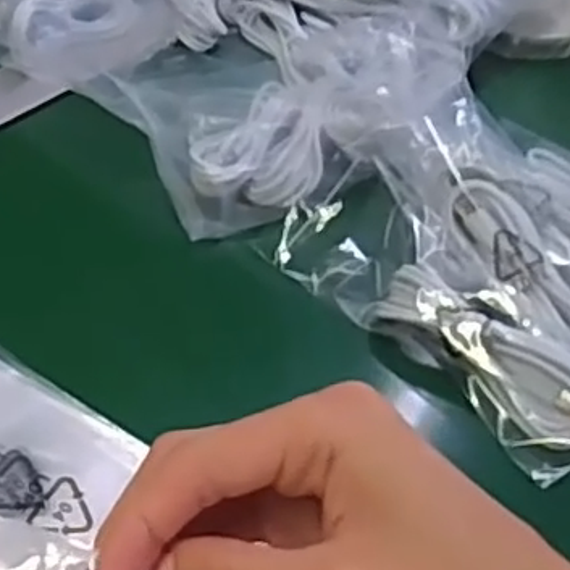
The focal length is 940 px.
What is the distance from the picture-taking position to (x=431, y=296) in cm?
39.6

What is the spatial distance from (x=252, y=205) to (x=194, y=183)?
2.9cm

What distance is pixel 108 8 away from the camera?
1.769 feet

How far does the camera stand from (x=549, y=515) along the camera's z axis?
0.36 m

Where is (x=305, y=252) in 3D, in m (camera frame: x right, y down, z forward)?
(0.008, -0.015, 0.421)

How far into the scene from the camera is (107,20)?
535 mm

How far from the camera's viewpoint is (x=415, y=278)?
1.309 ft

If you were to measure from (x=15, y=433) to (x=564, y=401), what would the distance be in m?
0.20

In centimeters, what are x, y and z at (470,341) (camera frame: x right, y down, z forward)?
(7.1, 2.2, 38.8)

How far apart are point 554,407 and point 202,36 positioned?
28.5 centimetres

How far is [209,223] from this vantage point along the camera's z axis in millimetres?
431

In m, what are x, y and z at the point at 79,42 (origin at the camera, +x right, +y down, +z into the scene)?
(-0.114, -0.136, 0.508)

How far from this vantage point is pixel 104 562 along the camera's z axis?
9.33 inches

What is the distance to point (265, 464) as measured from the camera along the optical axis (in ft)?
0.80

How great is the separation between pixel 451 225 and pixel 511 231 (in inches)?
0.92

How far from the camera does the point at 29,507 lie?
0.30 m
